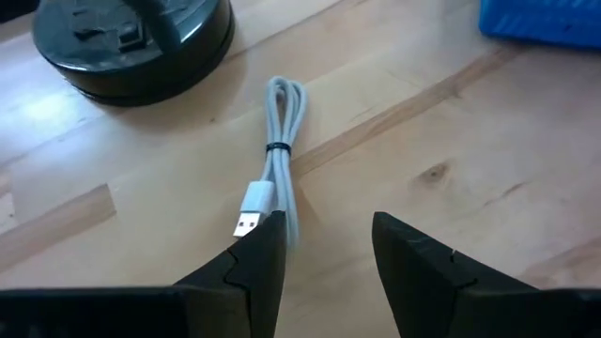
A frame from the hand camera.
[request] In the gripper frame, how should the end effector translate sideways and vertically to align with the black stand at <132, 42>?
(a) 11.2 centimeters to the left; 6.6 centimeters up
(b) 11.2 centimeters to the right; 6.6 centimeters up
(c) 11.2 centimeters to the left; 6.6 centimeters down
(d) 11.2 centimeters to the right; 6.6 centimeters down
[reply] a
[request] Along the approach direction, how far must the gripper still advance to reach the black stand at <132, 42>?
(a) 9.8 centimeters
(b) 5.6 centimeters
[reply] a
